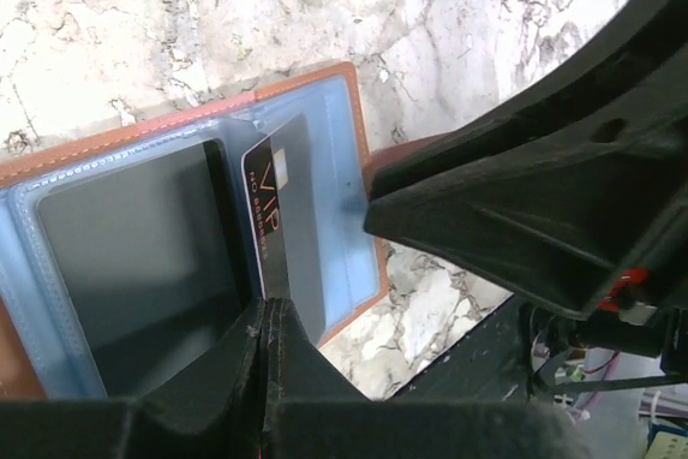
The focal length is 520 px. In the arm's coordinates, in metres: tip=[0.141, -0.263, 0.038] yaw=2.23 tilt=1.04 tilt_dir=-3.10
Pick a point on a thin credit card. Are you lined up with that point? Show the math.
Thin credit card: pixel (261, 165)
Where the gripper would land if lowered vertically: (217, 297)
Gap right in the image ≈ 0.010 m
Gap up in the image ≈ 0.041 m
Image right, in the arm's axes = (cos(yaw), sin(yaw)) = (cos(2.23), sin(2.23)) = (-0.612, 0.790)
Image up, in the arm's axes = (-sin(yaw), cos(yaw)) = (-0.790, -0.612)
Move = gap right × image right + gap up × image up = 0.010 × (-0.612, 0.790) + 0.041 × (-0.790, -0.612) = (-0.039, -0.017) m
New position = tip + move = (0.141, -0.263) + (-0.039, -0.017) = (0.102, -0.280) m
Distance to move = √((-0.039)² + (-0.017)²) = 0.043 m
Lined up (within 0.02 m)? 0.043 ≥ 0.02, so no
